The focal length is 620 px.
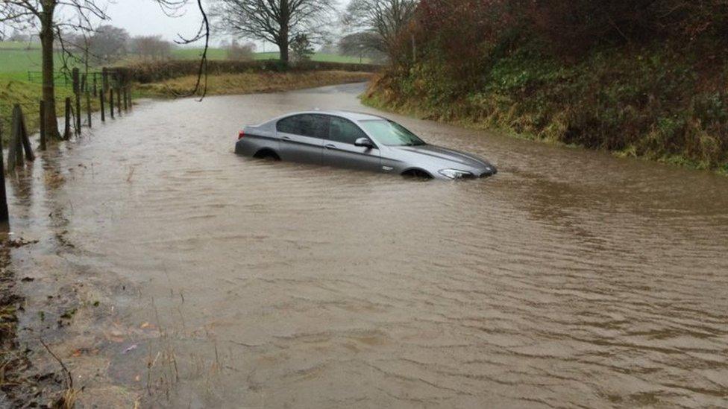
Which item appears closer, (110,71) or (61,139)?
(61,139)

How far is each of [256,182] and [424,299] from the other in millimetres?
5521

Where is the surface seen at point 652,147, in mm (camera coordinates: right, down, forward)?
(6480, -1274, 13859)

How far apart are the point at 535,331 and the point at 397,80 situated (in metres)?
25.9

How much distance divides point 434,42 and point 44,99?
1655 centimetres

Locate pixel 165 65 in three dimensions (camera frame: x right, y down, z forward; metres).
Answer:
(-15.52, -10.83, 48.12)

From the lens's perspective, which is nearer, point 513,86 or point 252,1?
point 513,86

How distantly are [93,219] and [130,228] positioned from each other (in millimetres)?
768

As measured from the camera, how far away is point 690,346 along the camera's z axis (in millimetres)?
4137

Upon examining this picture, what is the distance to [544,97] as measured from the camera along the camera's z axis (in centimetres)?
1802

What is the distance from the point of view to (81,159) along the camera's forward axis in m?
12.7

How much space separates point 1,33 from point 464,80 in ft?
53.5

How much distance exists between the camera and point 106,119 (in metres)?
23.6

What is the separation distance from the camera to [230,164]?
1168 cm

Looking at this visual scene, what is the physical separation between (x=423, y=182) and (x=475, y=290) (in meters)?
4.41

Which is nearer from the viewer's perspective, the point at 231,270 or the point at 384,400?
the point at 384,400

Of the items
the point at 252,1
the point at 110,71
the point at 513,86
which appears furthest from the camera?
the point at 252,1

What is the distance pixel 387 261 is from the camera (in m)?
5.85

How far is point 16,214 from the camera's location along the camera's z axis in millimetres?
7719

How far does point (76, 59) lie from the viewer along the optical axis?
10.2 m

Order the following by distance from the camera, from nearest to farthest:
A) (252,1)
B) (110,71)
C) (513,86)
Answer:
(513,86), (110,71), (252,1)

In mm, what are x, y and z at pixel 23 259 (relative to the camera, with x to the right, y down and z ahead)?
(-3225, 523, 5840)

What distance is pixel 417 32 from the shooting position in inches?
1111
